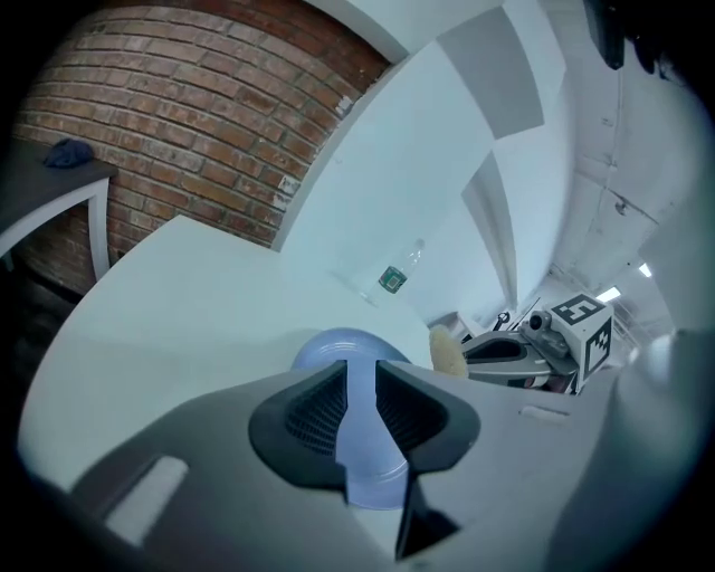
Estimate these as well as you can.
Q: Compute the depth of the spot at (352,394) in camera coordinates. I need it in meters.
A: ~0.212 m
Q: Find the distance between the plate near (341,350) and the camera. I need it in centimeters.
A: ~26.0 cm
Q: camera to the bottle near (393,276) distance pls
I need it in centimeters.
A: ~44.7 cm
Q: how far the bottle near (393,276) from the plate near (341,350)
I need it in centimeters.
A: ~25.5 cm
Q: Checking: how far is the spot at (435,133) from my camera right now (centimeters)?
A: ~34.7 cm
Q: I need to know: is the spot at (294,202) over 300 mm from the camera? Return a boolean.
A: true
